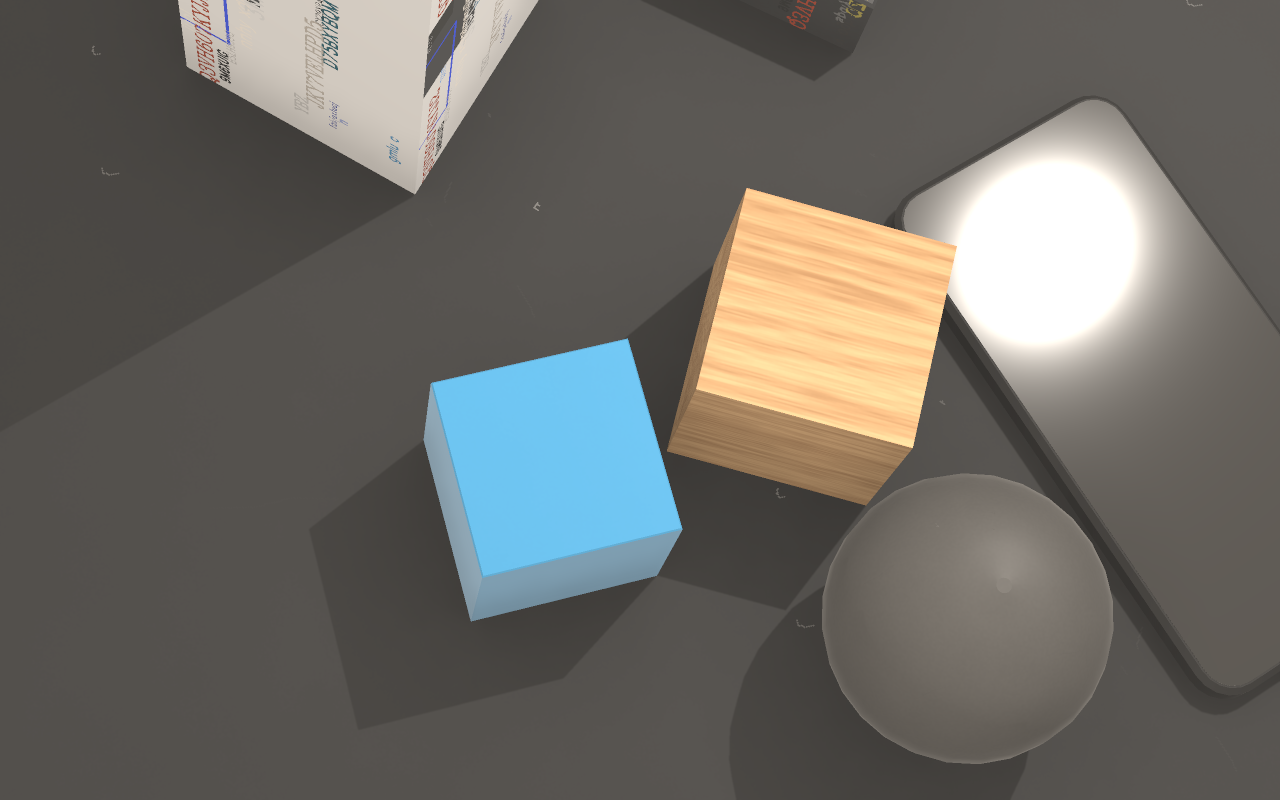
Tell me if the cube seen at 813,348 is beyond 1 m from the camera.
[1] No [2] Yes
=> [1] No
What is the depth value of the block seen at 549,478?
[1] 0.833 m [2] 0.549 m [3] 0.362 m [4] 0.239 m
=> [2] 0.549 m
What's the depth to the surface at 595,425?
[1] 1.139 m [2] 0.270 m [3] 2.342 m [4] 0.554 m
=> [4] 0.554 m
